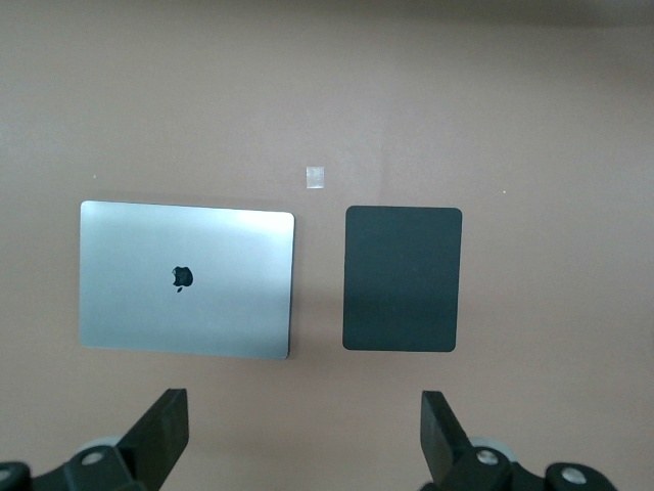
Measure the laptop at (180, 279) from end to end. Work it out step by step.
Physical size ≈ 30.1 cm
Endpoints: (80, 273), (290, 286)
Size in pixels = √((290 - 80)² + (286 - 273)²) = 210 px
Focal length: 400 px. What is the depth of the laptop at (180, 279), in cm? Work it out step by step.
Distance from the camera = focal length · physical size / size in pixels = 400 · 30.1 / 210 = 57.3 cm
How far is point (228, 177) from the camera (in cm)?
55.6
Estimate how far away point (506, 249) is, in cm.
55.9
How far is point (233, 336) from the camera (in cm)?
56.5
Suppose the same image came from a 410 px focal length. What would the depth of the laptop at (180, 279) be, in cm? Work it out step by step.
Distance from the camera = focal length · physical size / size in pixels = 410 · 30.1 / 210 = 58.8 cm
